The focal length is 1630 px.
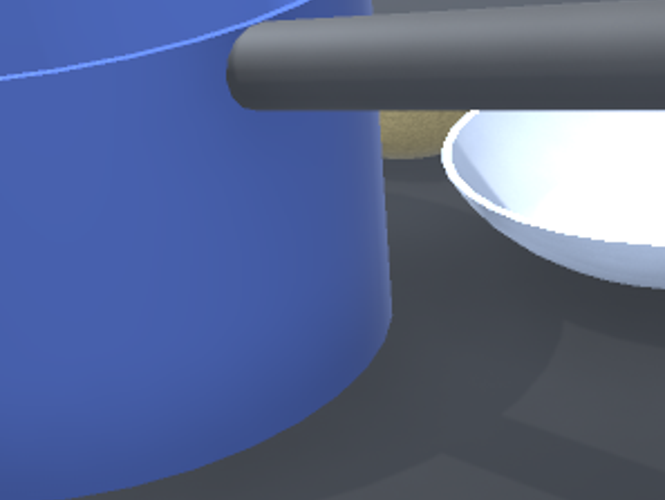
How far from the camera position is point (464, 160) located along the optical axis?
0.539 m

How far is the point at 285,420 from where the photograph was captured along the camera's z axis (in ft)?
1.473

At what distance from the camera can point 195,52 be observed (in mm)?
394

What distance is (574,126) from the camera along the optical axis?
22.97 inches

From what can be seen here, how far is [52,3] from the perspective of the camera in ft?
1.877

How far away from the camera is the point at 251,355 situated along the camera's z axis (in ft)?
1.424

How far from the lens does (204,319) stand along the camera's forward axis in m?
0.422
